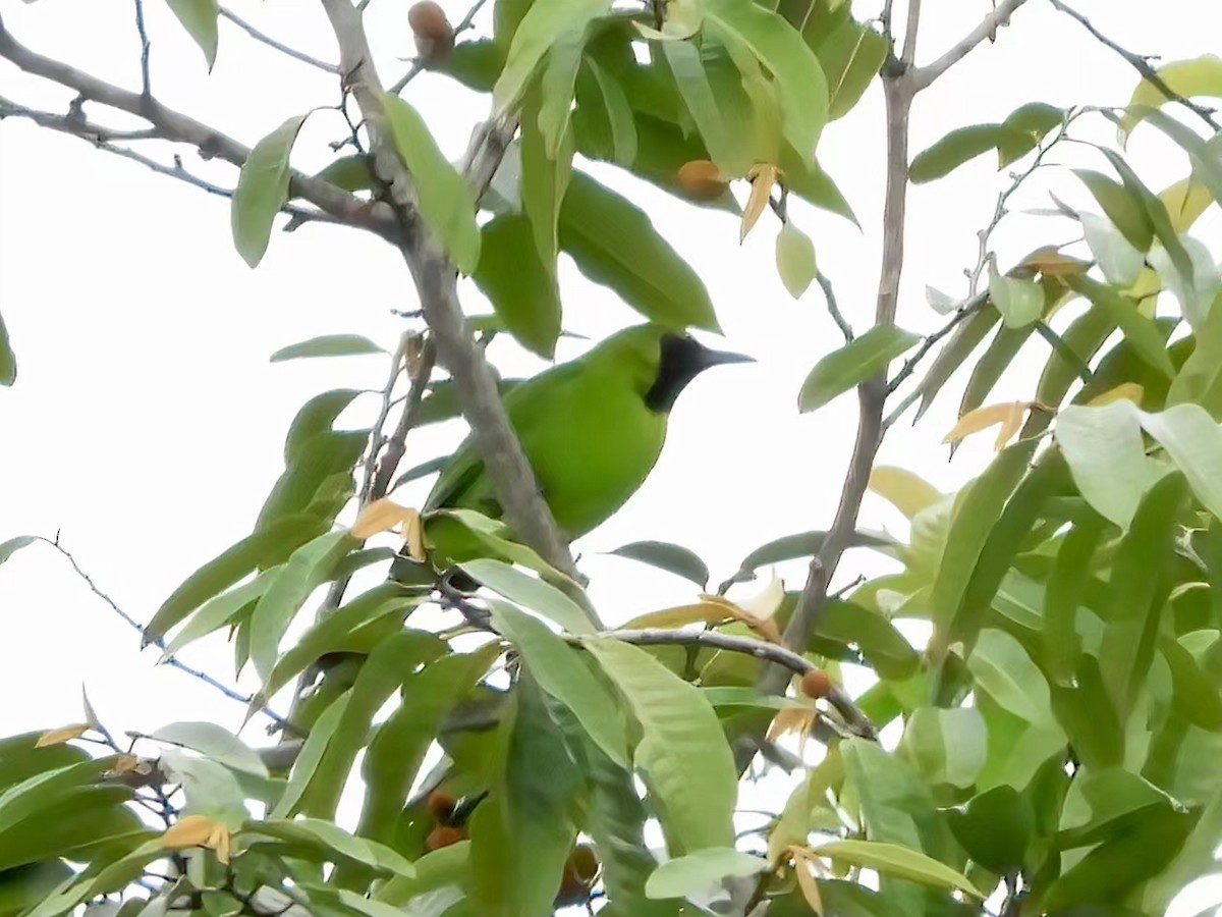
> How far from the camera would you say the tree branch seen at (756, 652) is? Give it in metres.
Roughly 0.836 metres.
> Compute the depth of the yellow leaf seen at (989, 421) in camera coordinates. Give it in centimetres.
Estimated at 83.9 centimetres.
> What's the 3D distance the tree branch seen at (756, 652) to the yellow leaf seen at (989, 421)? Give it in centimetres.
I get 12.2 centimetres.
